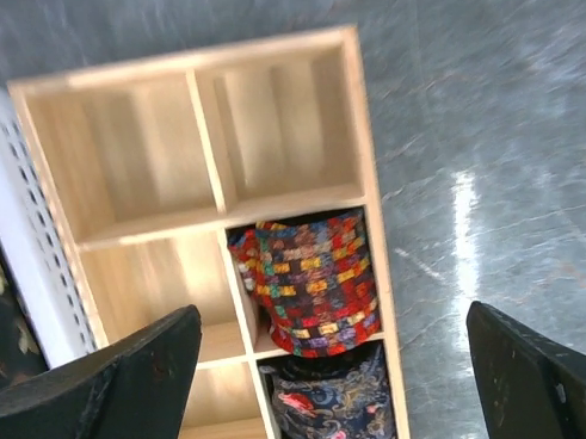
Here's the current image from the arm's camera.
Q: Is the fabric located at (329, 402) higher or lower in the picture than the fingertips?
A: lower
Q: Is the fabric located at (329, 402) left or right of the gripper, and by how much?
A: 3 mm left
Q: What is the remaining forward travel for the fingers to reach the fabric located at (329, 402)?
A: 16 mm
